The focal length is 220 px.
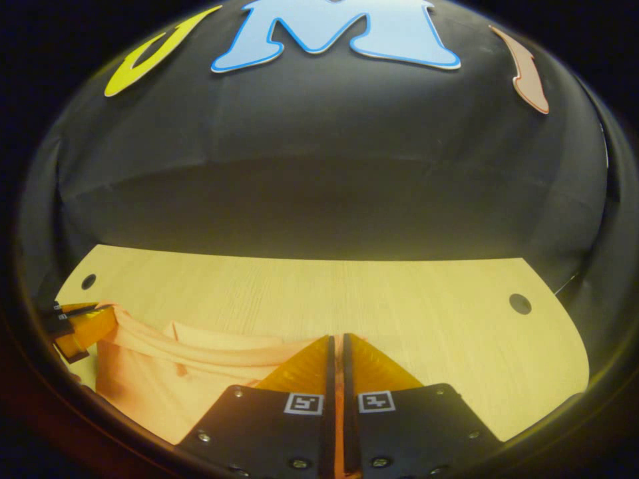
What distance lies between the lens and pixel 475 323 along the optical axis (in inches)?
8.11

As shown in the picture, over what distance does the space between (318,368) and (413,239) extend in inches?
10.97

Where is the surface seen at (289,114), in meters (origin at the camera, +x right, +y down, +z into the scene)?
(-0.040, -0.176, 0.221)

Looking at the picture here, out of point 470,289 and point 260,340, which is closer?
point 260,340

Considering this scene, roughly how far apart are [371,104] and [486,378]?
398mm

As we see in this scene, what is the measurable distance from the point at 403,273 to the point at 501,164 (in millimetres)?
270

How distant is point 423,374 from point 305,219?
0.27m

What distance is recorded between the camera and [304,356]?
0.11 m

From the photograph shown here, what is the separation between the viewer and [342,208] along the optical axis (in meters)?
0.29

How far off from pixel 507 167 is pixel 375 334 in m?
0.36

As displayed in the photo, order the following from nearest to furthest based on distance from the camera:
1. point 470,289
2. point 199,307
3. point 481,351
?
point 481,351 → point 199,307 → point 470,289

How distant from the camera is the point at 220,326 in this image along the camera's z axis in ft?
0.71

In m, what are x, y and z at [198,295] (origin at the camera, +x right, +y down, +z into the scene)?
(-0.172, 0.086, 0.256)

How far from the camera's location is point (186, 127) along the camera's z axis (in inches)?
8.77

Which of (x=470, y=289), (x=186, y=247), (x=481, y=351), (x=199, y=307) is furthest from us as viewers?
(x=186, y=247)

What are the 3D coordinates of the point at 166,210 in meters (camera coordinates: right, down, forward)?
(-0.267, -0.058, 0.294)

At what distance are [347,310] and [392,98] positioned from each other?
0.31 metres

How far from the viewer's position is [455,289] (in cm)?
27.0

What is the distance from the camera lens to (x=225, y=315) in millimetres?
231

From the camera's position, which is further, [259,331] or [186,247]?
[186,247]

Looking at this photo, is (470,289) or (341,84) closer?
(341,84)

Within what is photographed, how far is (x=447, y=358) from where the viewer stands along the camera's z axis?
0.560ft

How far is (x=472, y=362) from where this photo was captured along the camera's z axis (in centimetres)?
15.6
